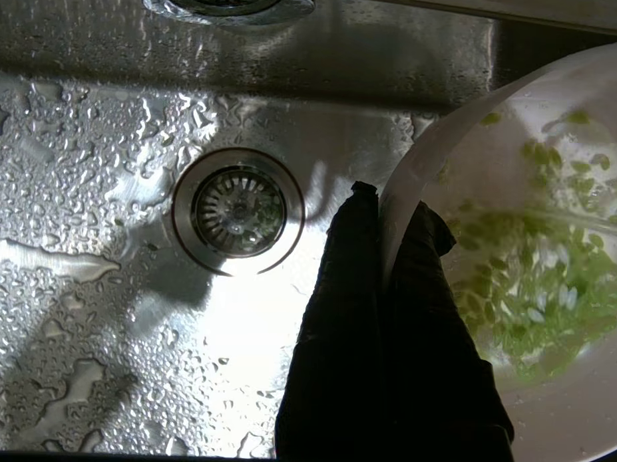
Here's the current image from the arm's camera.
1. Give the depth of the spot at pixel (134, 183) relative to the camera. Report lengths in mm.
approximately 390 millimetres
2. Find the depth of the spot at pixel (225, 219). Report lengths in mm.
approximately 404 millimetres
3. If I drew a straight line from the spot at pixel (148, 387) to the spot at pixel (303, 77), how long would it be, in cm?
approximately 32.2 centimetres
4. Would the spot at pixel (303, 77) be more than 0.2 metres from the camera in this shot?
yes
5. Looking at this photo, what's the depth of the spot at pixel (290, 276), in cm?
approximately 41.7 centimetres
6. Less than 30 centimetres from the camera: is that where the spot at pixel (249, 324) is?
no
